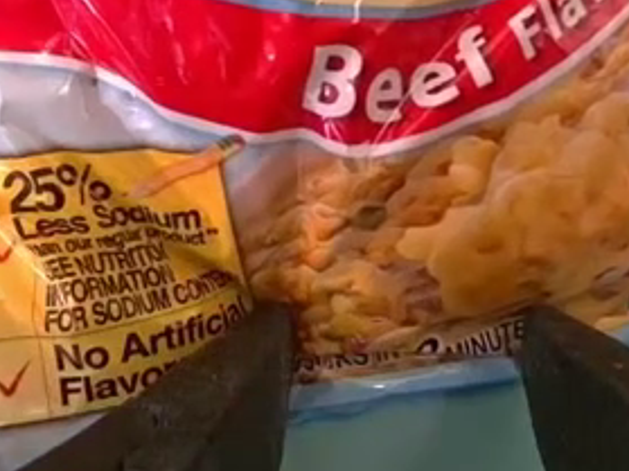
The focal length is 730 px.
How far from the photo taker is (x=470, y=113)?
10.6 cm

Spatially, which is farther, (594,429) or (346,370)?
(346,370)

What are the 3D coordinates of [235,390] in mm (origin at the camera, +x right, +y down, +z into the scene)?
(-8, 17, 79)

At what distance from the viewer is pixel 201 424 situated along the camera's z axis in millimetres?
71

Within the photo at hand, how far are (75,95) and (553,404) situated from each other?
0.243 ft

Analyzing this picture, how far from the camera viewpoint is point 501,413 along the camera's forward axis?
11.7cm

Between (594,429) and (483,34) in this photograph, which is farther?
(483,34)

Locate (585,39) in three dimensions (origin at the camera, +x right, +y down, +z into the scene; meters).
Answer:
(0.041, -0.030, 0.108)

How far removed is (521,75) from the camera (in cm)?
10.7

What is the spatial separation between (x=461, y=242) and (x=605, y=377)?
0.103 feet

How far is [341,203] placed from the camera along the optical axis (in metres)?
0.105

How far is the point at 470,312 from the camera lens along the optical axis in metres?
0.110

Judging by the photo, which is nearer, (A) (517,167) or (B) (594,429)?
(B) (594,429)

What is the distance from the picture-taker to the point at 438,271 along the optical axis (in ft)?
0.350

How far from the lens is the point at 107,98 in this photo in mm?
99

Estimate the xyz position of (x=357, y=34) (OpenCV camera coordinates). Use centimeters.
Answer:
(0.6, -2.8, 10.1)

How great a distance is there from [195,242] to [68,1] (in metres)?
0.037

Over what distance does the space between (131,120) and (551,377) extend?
0.212ft

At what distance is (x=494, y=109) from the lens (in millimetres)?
107

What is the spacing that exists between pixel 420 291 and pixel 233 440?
42 mm
